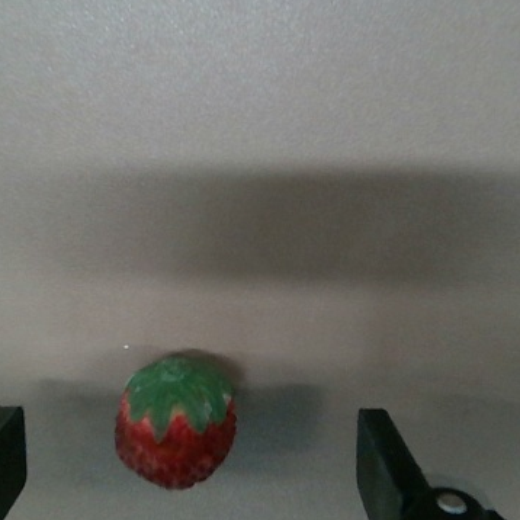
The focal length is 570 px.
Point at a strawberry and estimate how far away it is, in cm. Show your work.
Pixel: (176, 417)
Endpoints: (159, 486), (193, 358)
Apparent span = sqrt((193 - 159)^2 + (486 - 358)^2) = 132 px
True span ≈ 3.3 cm
Depth = focal length * true span / apparent span = 570 * 3.3 / 132 = 14.2 cm
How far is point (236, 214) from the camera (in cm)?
15.2
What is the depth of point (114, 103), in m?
0.15
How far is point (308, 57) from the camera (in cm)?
14.3
